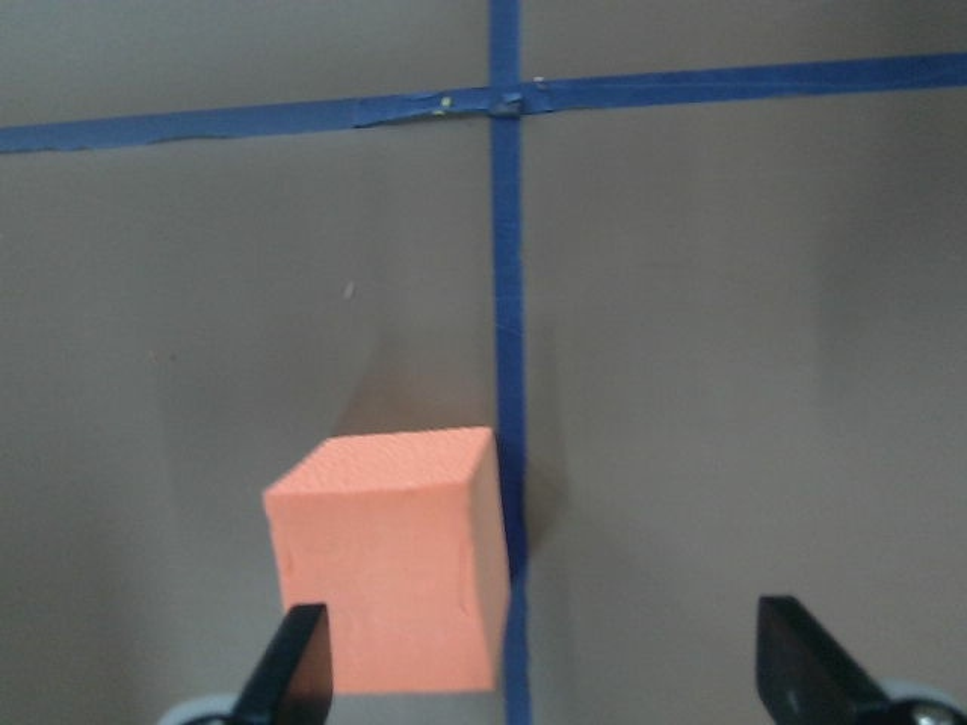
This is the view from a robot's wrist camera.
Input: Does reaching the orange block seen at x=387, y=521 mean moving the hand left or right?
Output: left
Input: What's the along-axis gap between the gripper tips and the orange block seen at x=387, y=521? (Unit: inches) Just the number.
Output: 1.3
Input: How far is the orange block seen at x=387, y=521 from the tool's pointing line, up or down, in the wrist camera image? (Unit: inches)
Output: up: 0.5
